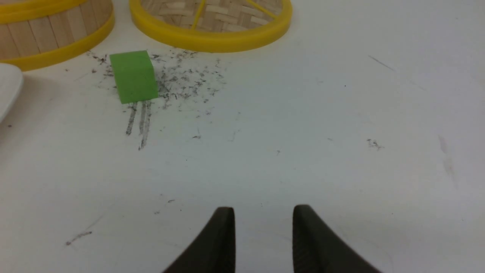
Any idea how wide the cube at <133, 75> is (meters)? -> 0.036
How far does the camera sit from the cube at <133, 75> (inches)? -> 12.4
